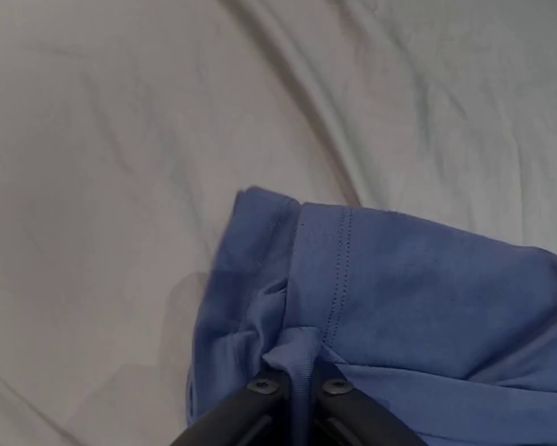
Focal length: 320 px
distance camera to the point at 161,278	13.1 cm
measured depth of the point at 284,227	14.4 cm
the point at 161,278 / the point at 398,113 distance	16.4 cm
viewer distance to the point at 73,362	11.1 cm
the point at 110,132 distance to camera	16.6 cm
